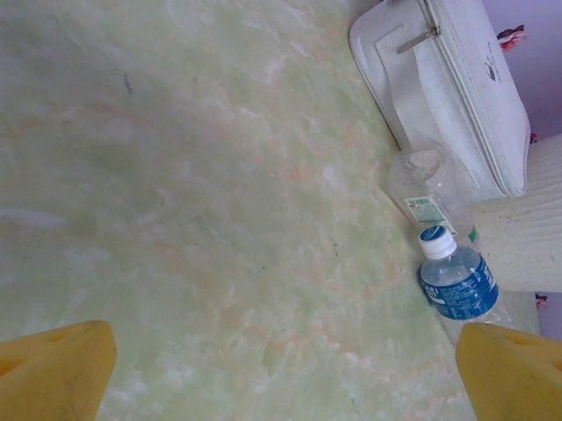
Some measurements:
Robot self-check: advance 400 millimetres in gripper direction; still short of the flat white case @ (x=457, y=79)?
no

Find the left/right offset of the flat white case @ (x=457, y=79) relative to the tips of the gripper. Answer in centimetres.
16.0 centimetres right

